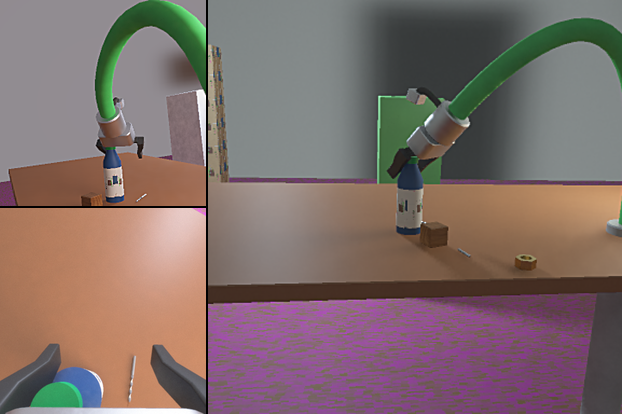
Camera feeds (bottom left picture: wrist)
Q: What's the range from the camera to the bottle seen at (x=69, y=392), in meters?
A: Roughly 0.094 meters.
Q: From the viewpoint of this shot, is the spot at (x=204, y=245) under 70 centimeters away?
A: Yes
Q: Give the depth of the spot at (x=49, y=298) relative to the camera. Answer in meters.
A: It's about 0.304 meters away.
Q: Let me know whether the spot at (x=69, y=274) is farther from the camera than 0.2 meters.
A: Yes
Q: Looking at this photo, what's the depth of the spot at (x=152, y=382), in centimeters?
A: Roughly 23.9 centimeters from the viewpoint.
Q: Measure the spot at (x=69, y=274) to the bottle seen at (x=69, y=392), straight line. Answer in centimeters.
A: I get 27.4 centimeters.
